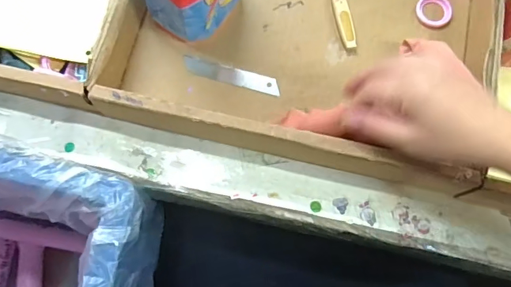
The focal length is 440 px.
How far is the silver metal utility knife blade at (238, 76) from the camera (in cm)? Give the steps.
Edges: (184, 62), (279, 89)
Physical span: about 9.7 cm
Span in pixels = sqrt((279 - 184)^2 + (89 - 62)^2) = 99 px
Depth = focal length * physical span / span in pixels = 440 * 9.7 / 99 = 43.1 cm
